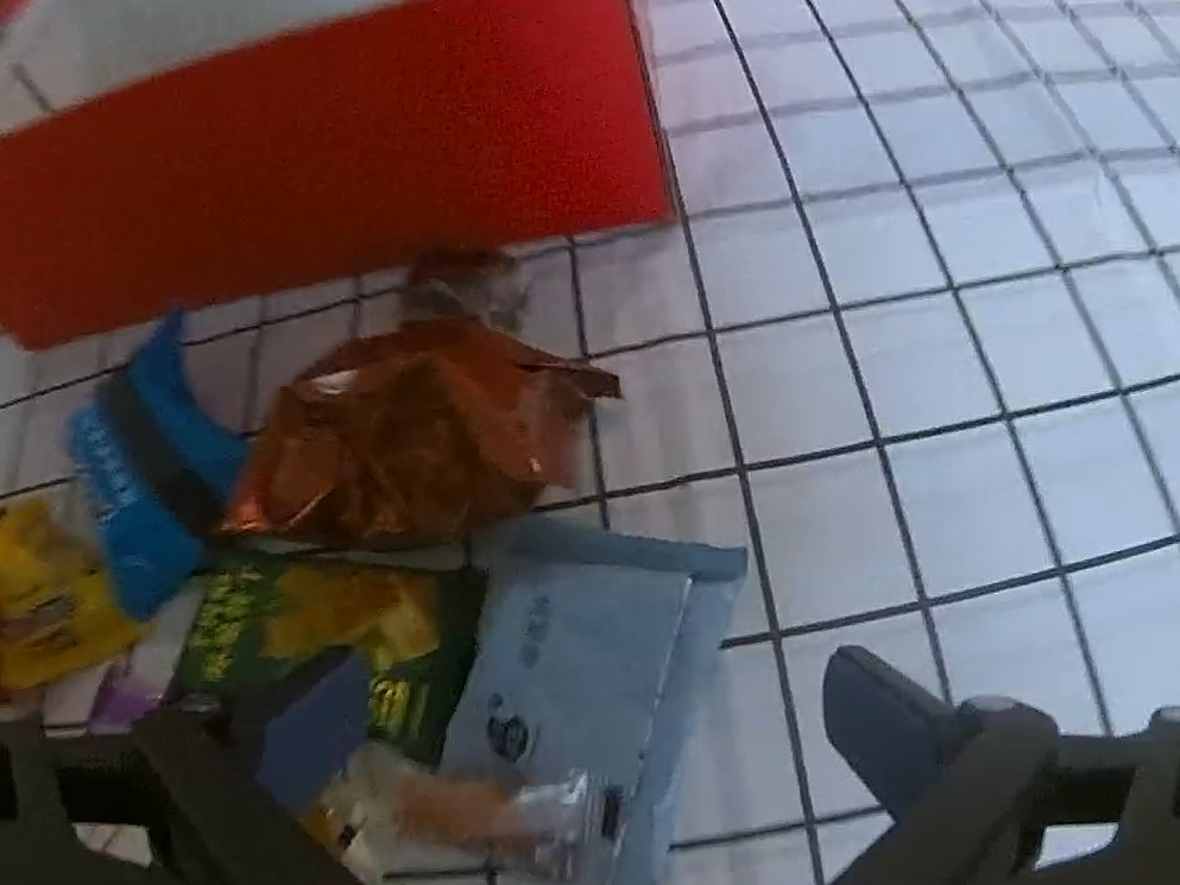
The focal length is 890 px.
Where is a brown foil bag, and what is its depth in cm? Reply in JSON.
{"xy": [430, 430], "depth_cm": 20.0}
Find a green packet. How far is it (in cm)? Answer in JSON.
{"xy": [272, 612], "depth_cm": 22.3}
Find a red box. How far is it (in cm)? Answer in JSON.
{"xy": [358, 38], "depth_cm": 20.3}
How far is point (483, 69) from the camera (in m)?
0.217
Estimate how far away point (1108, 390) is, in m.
0.222
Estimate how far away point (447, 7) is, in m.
0.197
